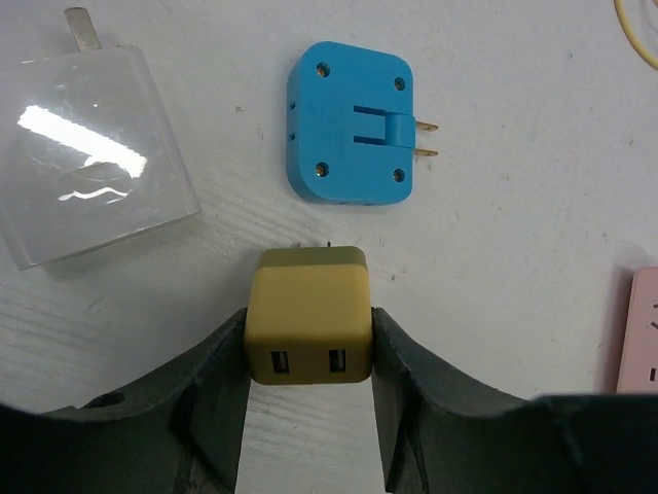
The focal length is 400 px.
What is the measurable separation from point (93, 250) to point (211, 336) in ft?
0.181

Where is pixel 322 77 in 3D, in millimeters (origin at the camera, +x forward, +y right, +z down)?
(159, -5, -69)

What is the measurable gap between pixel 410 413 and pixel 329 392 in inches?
4.24

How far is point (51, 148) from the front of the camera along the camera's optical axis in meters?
0.115

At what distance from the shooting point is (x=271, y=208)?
16.7cm

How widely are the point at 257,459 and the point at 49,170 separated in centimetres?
13.2

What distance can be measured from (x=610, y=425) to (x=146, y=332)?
0.492ft

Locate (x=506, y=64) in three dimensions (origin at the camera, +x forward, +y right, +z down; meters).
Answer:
(0.217, 0.093, -0.102)

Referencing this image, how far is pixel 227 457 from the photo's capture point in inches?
4.18

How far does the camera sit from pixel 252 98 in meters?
0.163

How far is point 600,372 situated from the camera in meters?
0.253

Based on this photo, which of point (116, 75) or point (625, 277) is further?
point (625, 277)

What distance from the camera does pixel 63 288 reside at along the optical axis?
5.43 inches

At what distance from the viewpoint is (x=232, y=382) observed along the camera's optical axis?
11.1 cm

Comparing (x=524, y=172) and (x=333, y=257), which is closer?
(x=333, y=257)

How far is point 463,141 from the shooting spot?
0.676 feet

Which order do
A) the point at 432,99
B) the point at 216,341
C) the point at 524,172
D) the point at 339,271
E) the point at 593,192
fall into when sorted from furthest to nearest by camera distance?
1. the point at 593,192
2. the point at 524,172
3. the point at 432,99
4. the point at 339,271
5. the point at 216,341
